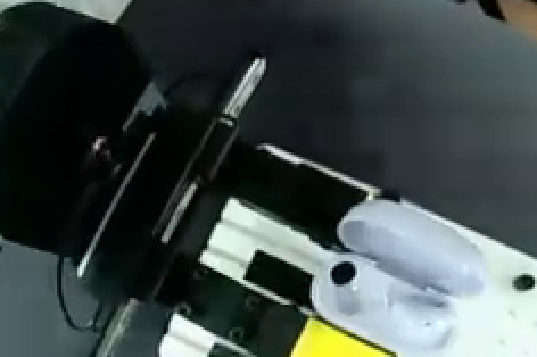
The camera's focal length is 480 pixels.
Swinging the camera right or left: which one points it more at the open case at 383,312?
Right.
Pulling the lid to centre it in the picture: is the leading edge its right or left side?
Left.
